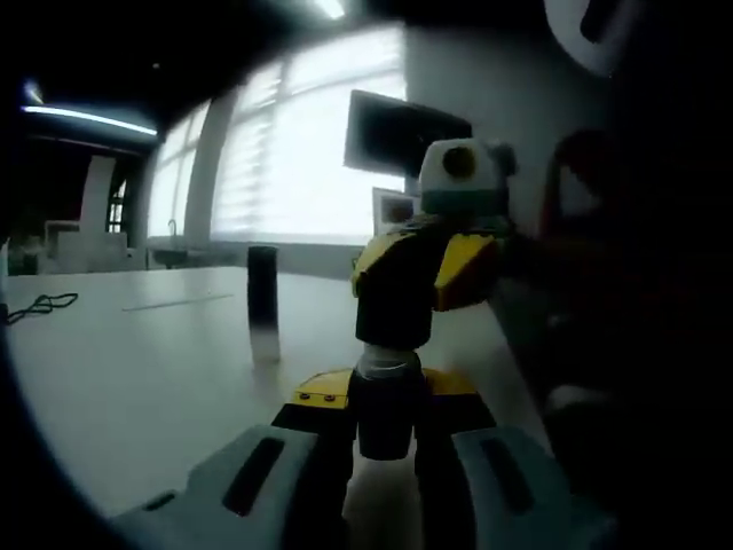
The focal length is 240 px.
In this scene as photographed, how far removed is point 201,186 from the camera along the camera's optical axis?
1.859m

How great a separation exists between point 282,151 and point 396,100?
3.220 feet

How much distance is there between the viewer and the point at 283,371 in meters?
0.227

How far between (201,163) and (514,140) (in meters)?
2.715

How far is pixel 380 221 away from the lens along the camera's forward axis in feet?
3.209

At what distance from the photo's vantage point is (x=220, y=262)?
1765 millimetres

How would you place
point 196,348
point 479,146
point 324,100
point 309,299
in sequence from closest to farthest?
1. point 479,146
2. point 196,348
3. point 309,299
4. point 324,100

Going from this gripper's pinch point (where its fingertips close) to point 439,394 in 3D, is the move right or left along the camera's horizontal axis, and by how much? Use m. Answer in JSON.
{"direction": "right", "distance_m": 0.028}

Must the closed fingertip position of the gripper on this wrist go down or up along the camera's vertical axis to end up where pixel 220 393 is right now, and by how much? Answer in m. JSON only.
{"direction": "down", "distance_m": 0.063}

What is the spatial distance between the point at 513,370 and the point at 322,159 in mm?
1481

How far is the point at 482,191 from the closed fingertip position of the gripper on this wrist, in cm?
14.0

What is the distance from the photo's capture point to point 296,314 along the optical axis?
43.4 cm

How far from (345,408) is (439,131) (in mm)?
1145

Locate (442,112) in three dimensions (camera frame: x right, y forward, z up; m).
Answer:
(0.315, 0.939, 0.726)

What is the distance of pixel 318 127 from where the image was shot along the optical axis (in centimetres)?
138.6

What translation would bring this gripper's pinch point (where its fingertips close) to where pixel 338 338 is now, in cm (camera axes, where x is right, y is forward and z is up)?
(-5.1, 21.5, -5.1)

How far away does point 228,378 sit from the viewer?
191mm

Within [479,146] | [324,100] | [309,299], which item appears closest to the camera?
[479,146]

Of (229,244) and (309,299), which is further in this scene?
(229,244)

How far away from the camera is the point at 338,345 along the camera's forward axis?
0.316 meters

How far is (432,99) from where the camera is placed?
1.117 m

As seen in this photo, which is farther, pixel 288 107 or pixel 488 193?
pixel 288 107

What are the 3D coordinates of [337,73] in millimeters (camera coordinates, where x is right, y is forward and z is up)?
(-274, 1326, 1401)

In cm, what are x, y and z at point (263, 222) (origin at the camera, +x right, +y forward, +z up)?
(-78.2, 156.6, 31.9)

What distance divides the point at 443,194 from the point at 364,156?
819 millimetres

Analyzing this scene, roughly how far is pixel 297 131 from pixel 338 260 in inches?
38.50
